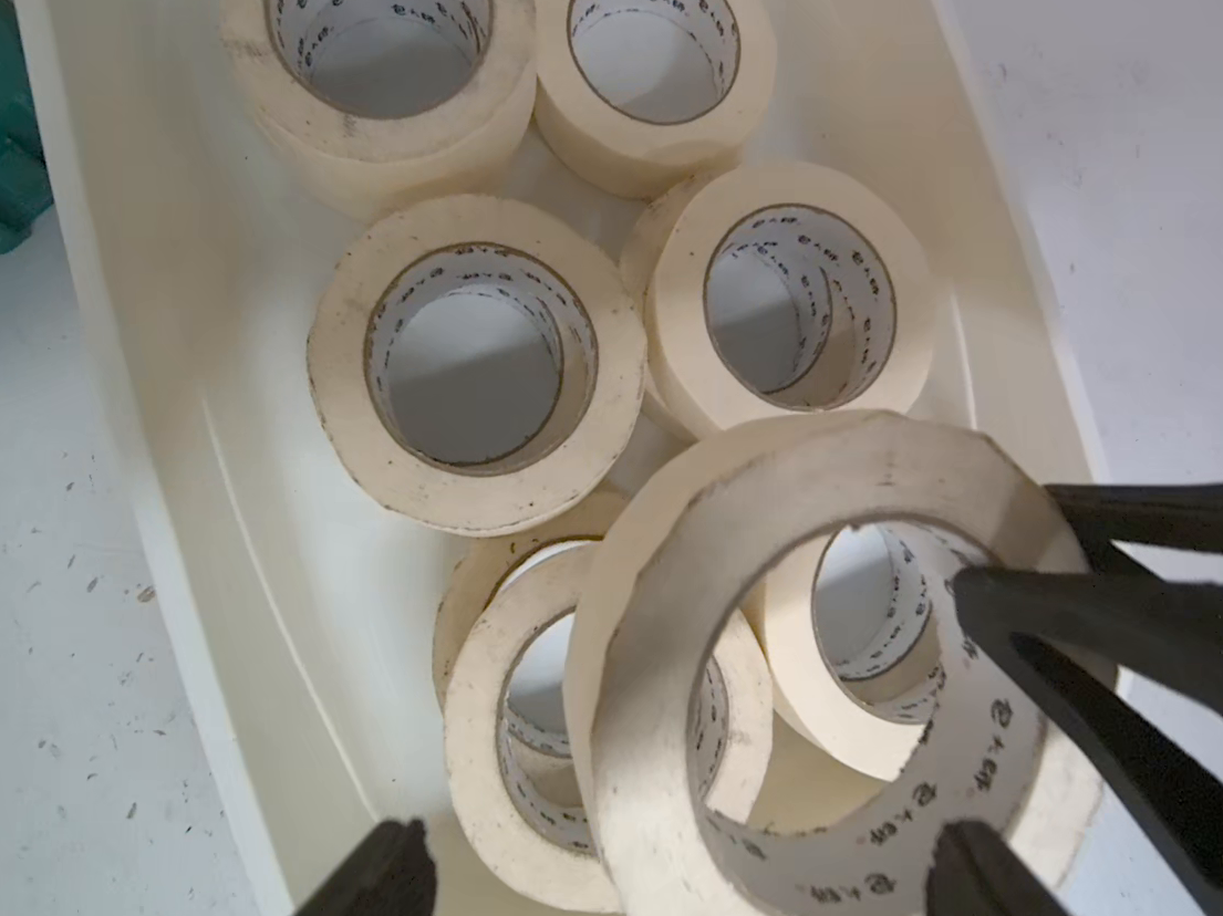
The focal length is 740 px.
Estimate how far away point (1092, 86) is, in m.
0.425
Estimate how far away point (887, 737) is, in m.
0.274
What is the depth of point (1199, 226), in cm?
42.8
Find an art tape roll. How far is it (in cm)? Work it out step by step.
Pixel: (456, 245)
Edge pixels: (321, 301), (633, 428)
Apparent span = √((633 - 321)² + (428 - 301)²) = 337 px
Real span ≈ 11.5 cm
Depth = focal length · real span / apparent span = 740 · 11.5 / 337 = 25.3 cm
